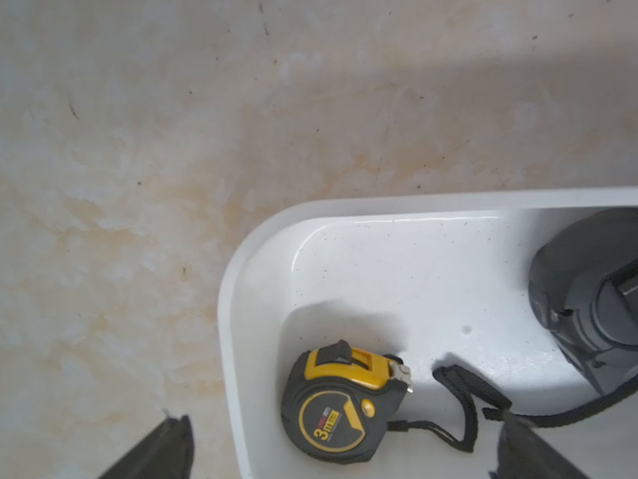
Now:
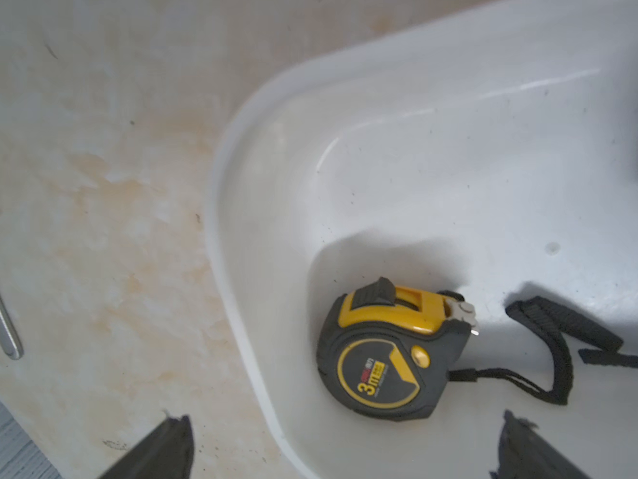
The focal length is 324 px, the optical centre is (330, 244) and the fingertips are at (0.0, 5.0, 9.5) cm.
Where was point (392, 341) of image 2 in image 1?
[347, 394]
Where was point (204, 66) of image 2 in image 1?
[215, 154]
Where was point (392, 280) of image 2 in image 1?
[349, 342]
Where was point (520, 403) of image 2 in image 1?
[439, 450]
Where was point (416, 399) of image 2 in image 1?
[361, 444]
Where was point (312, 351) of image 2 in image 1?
[277, 398]
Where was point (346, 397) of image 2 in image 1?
[302, 441]
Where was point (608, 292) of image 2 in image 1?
[502, 365]
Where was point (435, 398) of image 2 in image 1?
[376, 444]
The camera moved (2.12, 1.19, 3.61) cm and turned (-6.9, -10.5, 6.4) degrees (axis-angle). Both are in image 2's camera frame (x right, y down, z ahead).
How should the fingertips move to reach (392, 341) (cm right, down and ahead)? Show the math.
Same point in image 1: (347, 394)
Lens distortion: small
Without the rotation = (347, 394) rotated by (6.9, 10.5, -6.4) degrees = (420, 347)
Disparity in x = 420 - 392 = 28 px
Pixels from centre = 420 - 330 = 90 px
Depth = (focal length * move right - pixels from centre * move ahead) / disparity = (324 * 2.12 - 90 * 3.61) / 28 = (686.88 - 324.9) / 28 = 361.98 / 28 = 12.9 cm
Right of the camera ~ 2.5 cm
Down from the camera ~ 3.6 cm
From the fingertips = (right, down, depth) - fingertips = (2.5, 3.6, 12.9) - (0.0, 5.0, 9.5) = (2.5, -1.4, 3.4) cm
Would closing now pinch that exact spot? no
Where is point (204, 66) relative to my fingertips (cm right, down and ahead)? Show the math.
Same point in image 1: (215, 154)
Lens distortion: small
Without the rotation = (215, 154) rotated by (6.9, 10.5, -6.4) degrees = (264, 126)
Disparity in x = 264 - 204 = 60 px
Pixels from centre = 264 - 330 = -66 px
Depth = (focal length * move right - pixels from centre * move ahead) / disparity = (324 * 2.12 - (-66) * 3.61) / 60 = (686.88 - (-238.26)) / 60 = 925.14 / 60 = 15.4 cm
Right of the camera ~ -6.1 cm
Down from the camera ~ -8.0 cm
From the fingertips = (right, down, depth) - fingertips = (-6.1, -8.0, 15.4) - (0.0, 5.0, 9.5) = (-6.1, -13.0, 5.9) cm
Would closing now pinch that exact spot? no
